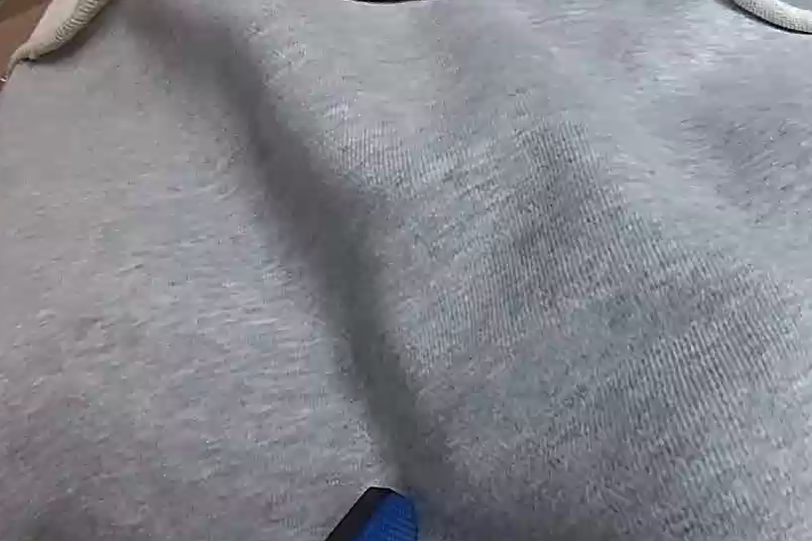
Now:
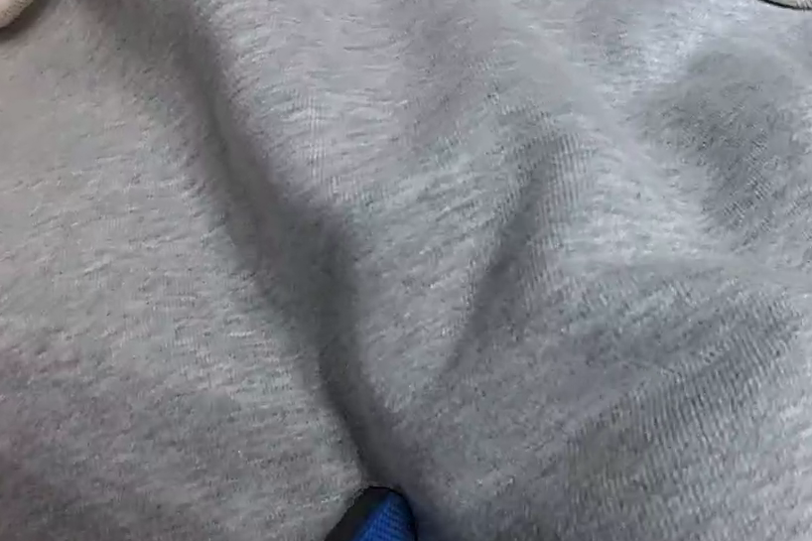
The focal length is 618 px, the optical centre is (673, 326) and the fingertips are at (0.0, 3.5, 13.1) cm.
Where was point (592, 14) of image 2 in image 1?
[608, 35]
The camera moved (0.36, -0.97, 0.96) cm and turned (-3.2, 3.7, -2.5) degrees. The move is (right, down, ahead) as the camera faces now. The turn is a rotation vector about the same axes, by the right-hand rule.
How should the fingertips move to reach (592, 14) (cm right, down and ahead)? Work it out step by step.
Match in image 1: (608, 35)
Lens distortion: too large to triangulate
Depth ≈ 16.2 cm
Right of the camera ≈ -2.4 cm
Down from the camera ≈ -9.1 cm
Offset = (right, down, depth) − fingertips = (-2.4, -9.1, 16.2) − (0.0, 3.5, 13.1) = (-2.4, -12.6, 3.1) cm
If I closed now, would that point be between the fingertips? no
